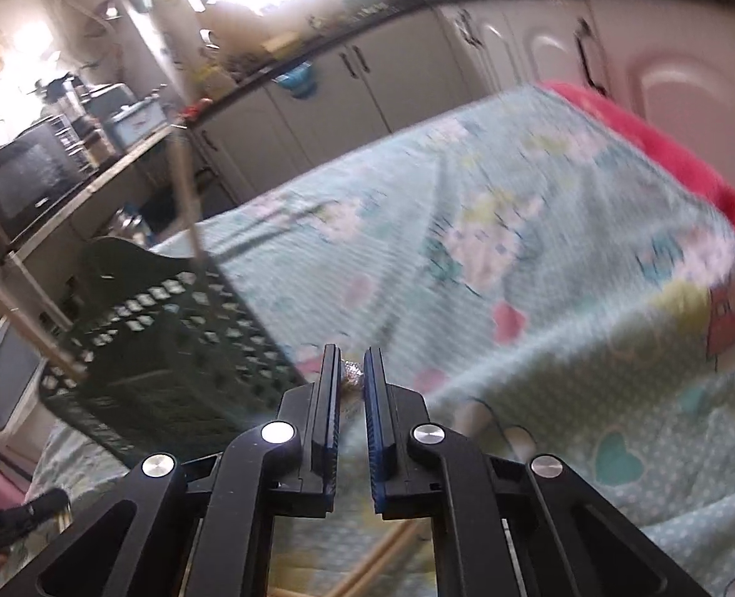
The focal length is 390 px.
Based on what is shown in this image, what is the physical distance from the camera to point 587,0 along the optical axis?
0.34 metres

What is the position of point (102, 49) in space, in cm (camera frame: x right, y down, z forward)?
(-141.3, -129.7, 135.2)

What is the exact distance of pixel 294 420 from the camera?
0.299ft

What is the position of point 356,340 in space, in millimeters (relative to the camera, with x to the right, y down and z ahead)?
(-8, 30, 272)

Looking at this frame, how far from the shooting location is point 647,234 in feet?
0.69

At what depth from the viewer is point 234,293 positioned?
0.20 meters

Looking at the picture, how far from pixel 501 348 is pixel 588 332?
52mm

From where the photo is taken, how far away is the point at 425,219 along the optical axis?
34.1 centimetres

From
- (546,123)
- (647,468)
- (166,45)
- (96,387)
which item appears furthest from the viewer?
(166,45)

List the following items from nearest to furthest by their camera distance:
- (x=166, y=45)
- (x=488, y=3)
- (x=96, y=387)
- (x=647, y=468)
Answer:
1. (x=647, y=468)
2. (x=96, y=387)
3. (x=488, y=3)
4. (x=166, y=45)

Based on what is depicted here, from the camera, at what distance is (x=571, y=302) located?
0.21 meters

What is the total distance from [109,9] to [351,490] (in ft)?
7.62

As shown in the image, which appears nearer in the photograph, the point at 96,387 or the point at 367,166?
the point at 96,387

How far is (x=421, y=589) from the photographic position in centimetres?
13.6

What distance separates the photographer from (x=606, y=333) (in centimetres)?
16.7

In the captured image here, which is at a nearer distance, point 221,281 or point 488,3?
point 221,281

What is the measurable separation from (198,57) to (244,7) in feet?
1.34

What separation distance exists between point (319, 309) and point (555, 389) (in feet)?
0.66

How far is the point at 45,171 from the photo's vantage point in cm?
80.6

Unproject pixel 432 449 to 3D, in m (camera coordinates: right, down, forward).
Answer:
(0.014, 0.032, 0.076)

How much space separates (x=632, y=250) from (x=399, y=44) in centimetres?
154.7

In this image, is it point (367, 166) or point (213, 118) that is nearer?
point (367, 166)

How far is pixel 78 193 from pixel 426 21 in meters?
1.49
